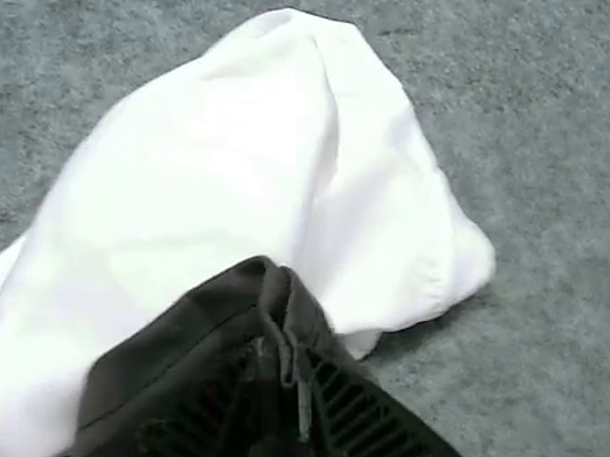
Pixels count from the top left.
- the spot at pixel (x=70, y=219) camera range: 181mm.
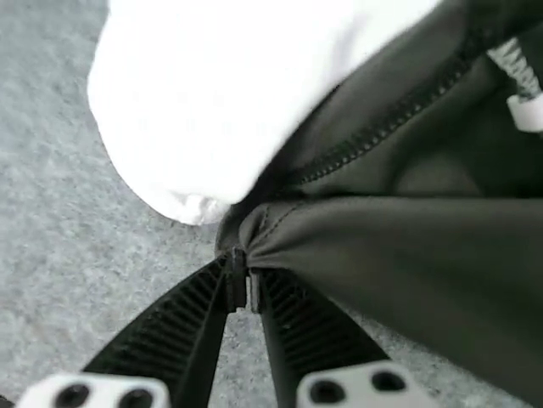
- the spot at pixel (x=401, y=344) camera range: 148mm.
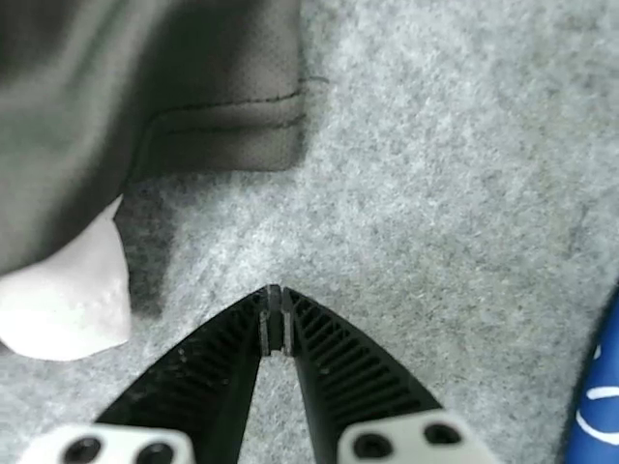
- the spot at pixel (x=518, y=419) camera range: 137mm.
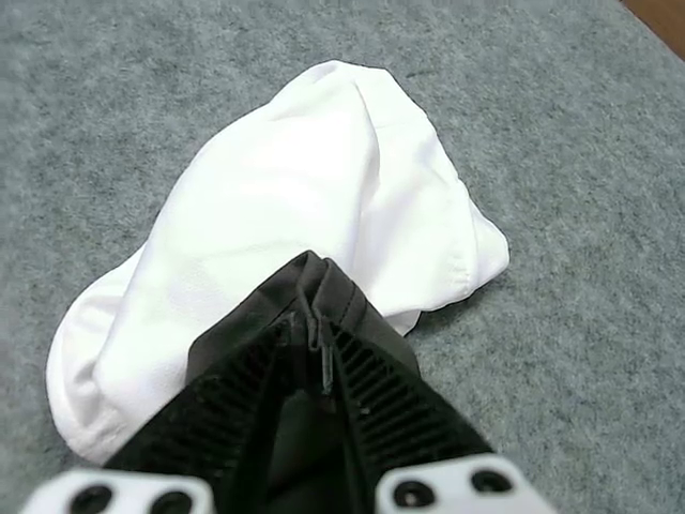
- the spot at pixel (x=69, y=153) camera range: 246mm.
